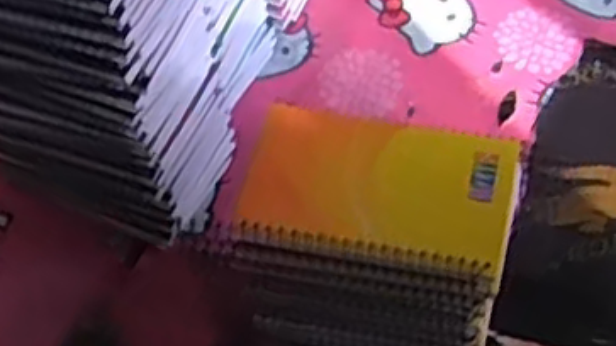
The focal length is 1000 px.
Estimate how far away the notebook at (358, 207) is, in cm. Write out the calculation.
Edge pixels: (247, 163), (513, 217)
Actual size ≈ 13.3 cm
Size in the image = √((513 - 247)² + (217 - 163)²) = 271 px
Distance = focal length × actual size / size in the image = 1000 × 13.3 / 271 = 49.1 cm
